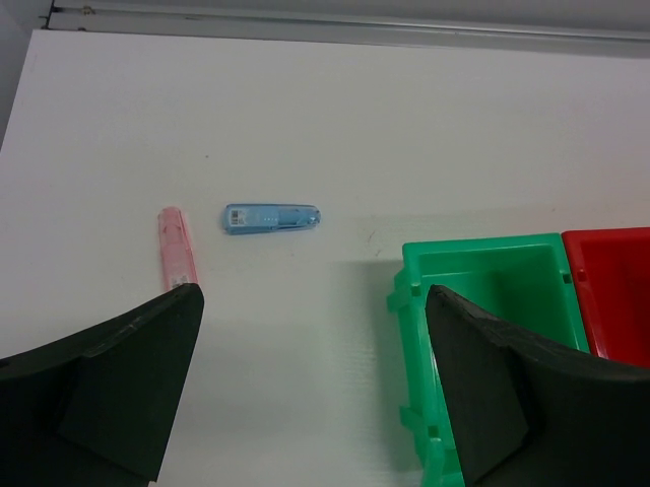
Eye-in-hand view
Query: Which has the larger depth value, the spot at [407, 279] or the spot at [142, 239]? Format: JSON
Result: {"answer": "spot at [142, 239]"}
Query: Please tell me the depth of the spot at [557, 71] as seen from the camera. [centimeters] Format: JSON
Result: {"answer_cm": 41.9}
Query: Need depth of the spot at [440, 267] from the camera. [centimeters] Format: JSON
Result: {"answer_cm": 31.2}
